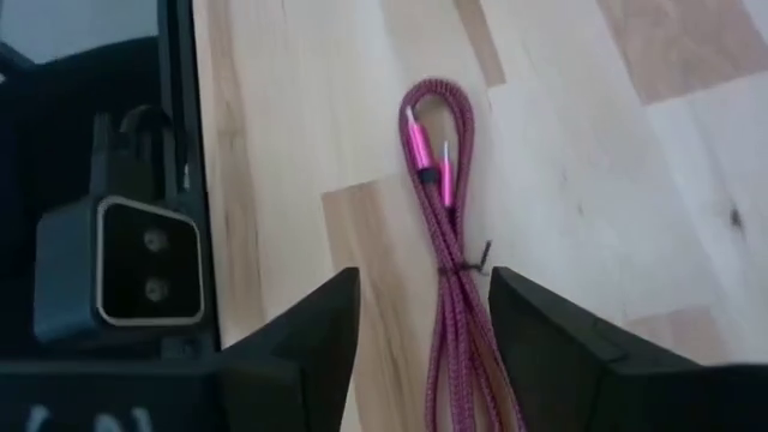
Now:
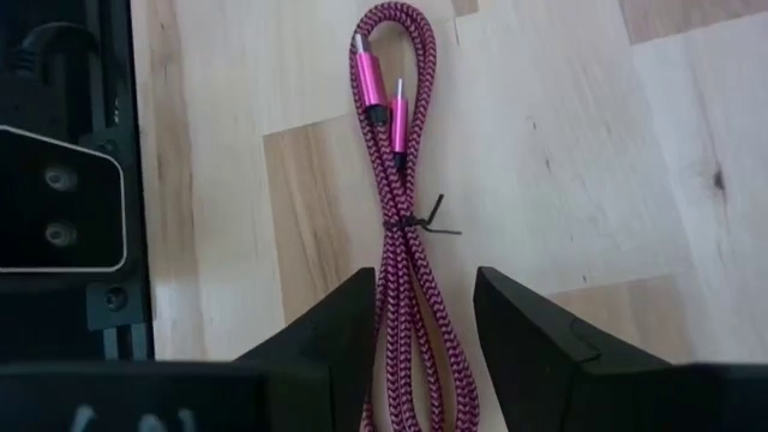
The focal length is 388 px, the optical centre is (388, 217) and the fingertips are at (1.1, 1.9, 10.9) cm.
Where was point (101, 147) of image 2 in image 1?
[177, 211]
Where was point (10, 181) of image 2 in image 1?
[120, 246]
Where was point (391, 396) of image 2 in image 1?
[457, 428]
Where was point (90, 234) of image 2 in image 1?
[177, 288]
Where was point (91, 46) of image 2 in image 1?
[166, 123]
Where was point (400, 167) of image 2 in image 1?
[450, 217]
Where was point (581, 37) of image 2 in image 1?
[598, 101]
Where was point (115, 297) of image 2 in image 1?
[190, 347]
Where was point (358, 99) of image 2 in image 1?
[410, 162]
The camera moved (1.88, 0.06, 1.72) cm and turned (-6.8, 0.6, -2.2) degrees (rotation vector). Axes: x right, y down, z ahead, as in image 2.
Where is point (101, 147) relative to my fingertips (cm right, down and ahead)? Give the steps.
Match in image 1: (177, 211)
Lens distortion: small
Without the rotation = (177, 211) rotated by (6.8, -0.6, 2.2) degrees = (171, 156)
Shift in x = 171 - 101 = 70 px
Pixels from centre = 171 - 388 = -217 px
Depth = (focal length * move right - pixels from centre * move ahead) / shift = (388 * 1.88 - (-217) * 1.72) / 70 = (729.44 - (-373.24)) / 70 = 1102.68 / 70 = 15.8 cm
Right of the camera: about -11.9 cm
Down from the camera: about -2.9 cm
Offset = (right, down, depth) - fingertips = (-11.9, -2.9, 15.8) - (1.1, 1.9, 10.9) = (-13.0, -4.8, 4.9) cm
Would the fingertips close on that exact spot? no
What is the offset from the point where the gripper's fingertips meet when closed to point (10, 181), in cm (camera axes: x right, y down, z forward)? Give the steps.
Match in image 1: (120, 246)
Lens distortion: small
Without the rotation = (120, 246) rotated by (6.8, -0.6, 2.2) degrees = (114, 189)
Shift in x = 114 - 10 = 104 px
Pixels from centre = 114 - 388 = -274 px
Depth = (focal length * move right - pixels from centre * move ahead) / shift = (388 * 1.88 - (-274) * 1.72) / 104 = (729.44 - (-471.28)) / 104 = 1200.72 / 104 = 11.5 cm
Right of the camera: about -11.4 cm
Down from the camera: about -1.1 cm
Offset = (right, down, depth) - fingertips = (-11.4, -1.1, 11.5) - (1.1, 1.9, 10.9) = (-12.5, -3.0, 0.6) cm
Would the fingertips close on that exact spot? no
